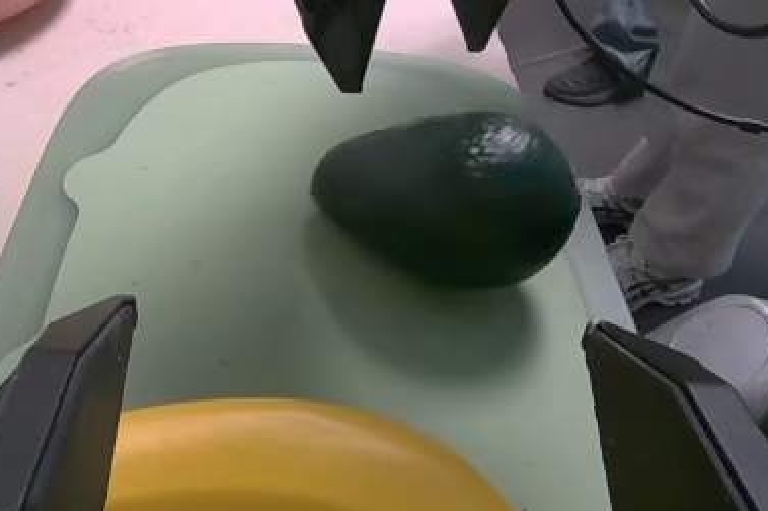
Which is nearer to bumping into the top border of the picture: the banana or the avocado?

the avocado

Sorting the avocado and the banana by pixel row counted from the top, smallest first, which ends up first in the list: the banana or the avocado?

the avocado

